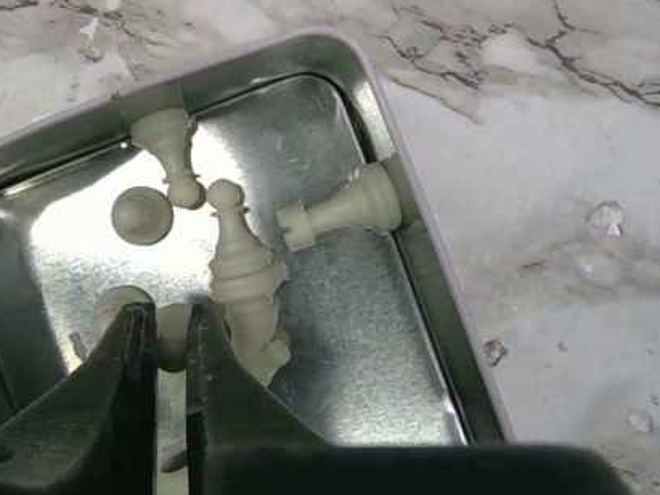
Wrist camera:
| distance between point 532,352 and point 503,253 (inches) | 1 |
| point 405,0 distance from lens (inches) | 7 |
| camera range to point 532,352 (inches) | 8 |
| depth reading for point 503,253 (inches) | 8 |
| point 546,259 depth (inches) | 8 |
| point 456,108 distance from point 543,90 (inches) | 1 |
